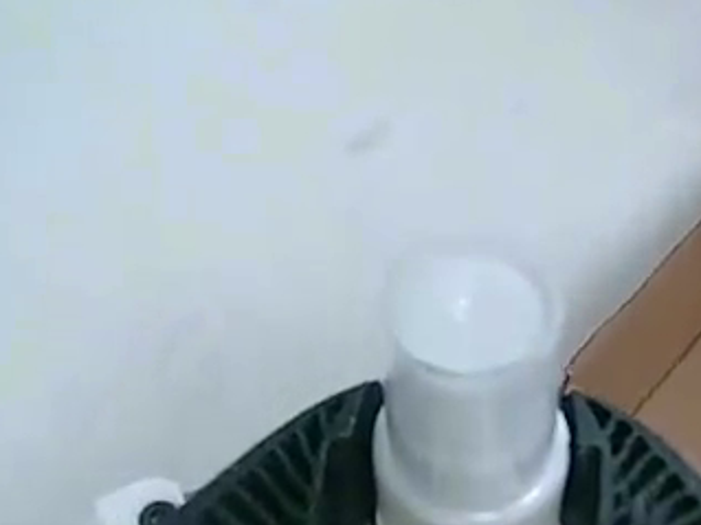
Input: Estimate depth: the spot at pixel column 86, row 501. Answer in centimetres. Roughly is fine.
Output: 30cm
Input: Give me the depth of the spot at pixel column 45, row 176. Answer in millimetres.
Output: 400mm
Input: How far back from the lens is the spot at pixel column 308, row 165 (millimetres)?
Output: 376mm
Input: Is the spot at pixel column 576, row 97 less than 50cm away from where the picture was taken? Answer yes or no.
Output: yes
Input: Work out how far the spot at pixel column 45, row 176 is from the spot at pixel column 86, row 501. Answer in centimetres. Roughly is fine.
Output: 15cm
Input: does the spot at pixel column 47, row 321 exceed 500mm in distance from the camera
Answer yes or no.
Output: no
